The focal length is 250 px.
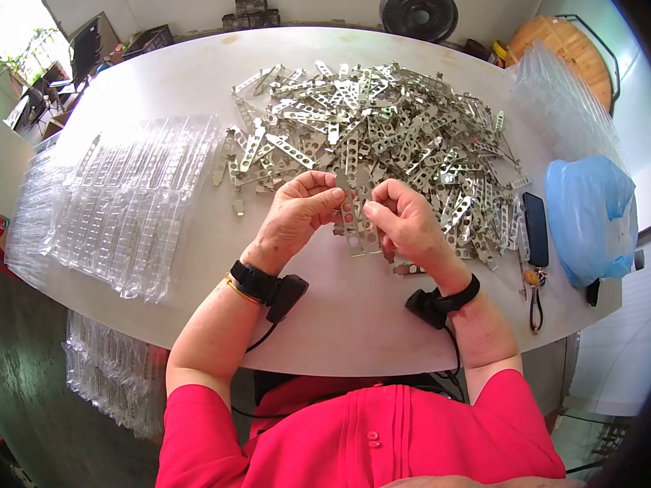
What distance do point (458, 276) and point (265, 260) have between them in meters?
0.245

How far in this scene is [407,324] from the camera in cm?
36.5

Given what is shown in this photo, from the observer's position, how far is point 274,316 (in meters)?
0.328

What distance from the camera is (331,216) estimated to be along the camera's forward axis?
13.84 inches

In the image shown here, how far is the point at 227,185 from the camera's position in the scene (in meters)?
0.412

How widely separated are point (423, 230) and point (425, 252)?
0.027 m

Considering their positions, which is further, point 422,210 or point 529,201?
point 529,201

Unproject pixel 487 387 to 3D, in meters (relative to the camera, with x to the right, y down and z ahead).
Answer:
(0.239, 0.210, 0.260)

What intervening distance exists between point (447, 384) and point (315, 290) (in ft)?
1.047

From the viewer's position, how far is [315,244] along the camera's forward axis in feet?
1.285

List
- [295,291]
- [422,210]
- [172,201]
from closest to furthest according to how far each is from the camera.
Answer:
[422,210]
[295,291]
[172,201]

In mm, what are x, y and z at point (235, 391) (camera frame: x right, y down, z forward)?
(-254, 445, 613)

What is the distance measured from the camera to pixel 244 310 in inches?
11.98

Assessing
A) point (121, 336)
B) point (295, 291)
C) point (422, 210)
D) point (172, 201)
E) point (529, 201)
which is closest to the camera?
point (422, 210)

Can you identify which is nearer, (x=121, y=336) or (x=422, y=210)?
(x=422, y=210)

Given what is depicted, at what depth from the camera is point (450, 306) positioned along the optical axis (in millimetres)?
297

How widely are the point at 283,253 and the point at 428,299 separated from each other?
0.215 m

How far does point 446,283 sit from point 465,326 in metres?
0.082

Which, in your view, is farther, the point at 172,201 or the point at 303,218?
the point at 172,201

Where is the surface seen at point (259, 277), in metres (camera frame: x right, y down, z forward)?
(-0.083, 0.044, 0.307)

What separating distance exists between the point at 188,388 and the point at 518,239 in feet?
1.986

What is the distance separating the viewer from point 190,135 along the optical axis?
0.391m

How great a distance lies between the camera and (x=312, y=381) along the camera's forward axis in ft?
1.346
